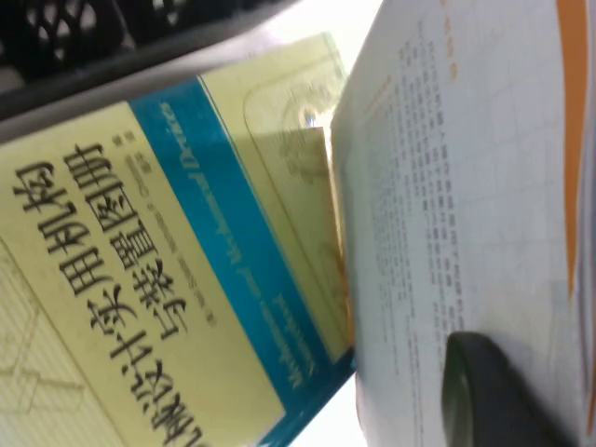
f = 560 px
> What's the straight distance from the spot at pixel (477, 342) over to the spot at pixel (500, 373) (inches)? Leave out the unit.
0.5
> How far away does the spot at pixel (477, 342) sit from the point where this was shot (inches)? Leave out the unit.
4.1
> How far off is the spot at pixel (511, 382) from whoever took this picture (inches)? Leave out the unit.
3.5
